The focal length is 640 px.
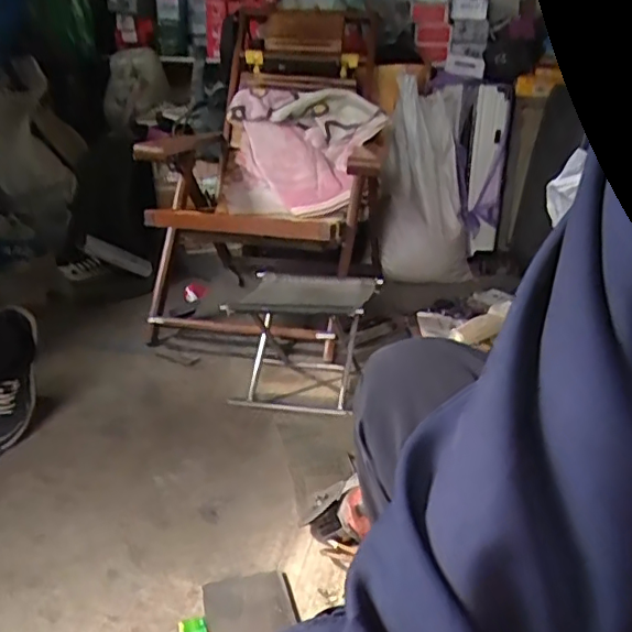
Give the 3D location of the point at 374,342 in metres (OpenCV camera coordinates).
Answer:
(0.143, 0.065, 1.550)

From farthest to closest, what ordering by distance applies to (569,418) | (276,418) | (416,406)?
(276,418) → (416,406) → (569,418)

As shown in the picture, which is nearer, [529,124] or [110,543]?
[110,543]

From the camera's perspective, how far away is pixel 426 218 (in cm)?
173.7

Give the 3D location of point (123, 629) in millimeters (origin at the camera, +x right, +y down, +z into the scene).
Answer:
(-250, 407, 831)

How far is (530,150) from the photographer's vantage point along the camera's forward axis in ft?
5.371

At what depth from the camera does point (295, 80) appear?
1.425 m

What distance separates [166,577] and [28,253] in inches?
41.76

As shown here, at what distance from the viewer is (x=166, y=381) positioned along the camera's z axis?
4.854 feet

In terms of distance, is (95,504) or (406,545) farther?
(95,504)

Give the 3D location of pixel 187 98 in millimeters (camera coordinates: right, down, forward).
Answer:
(-330, -560, 1648)

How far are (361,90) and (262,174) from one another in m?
0.307

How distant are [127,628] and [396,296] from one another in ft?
3.904

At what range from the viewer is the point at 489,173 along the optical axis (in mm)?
1699

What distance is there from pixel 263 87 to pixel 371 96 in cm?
24.3

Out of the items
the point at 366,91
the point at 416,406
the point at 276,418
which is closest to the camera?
the point at 416,406

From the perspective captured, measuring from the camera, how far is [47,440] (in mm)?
1181

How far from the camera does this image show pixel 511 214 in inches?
69.47

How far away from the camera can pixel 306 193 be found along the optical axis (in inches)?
59.96

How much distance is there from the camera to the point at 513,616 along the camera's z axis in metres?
0.329

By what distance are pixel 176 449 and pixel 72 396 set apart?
0.311 metres

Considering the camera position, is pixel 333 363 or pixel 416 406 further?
pixel 333 363

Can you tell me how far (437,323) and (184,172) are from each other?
677 mm
